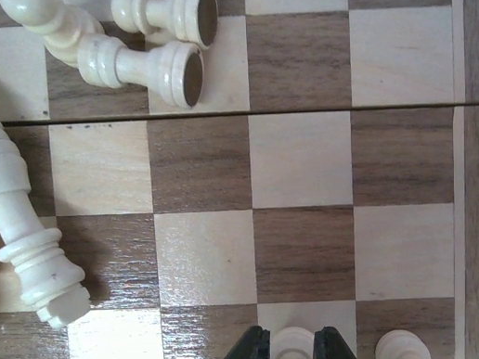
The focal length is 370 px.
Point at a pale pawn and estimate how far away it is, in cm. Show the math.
Location: (190, 18)
Edges: (116, 23), (217, 23)
Span in the image = 217 - 116 = 101 px
Actual span ≈ 2.8 cm
Distance from the camera = focal length · actual span / span in the image = 370 · 2.8 / 101 = 10.3 cm
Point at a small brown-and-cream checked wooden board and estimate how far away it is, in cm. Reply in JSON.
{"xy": [318, 205], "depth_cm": 11.1}
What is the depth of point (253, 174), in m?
0.110
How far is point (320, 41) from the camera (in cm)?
10.8
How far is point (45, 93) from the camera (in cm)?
10.9
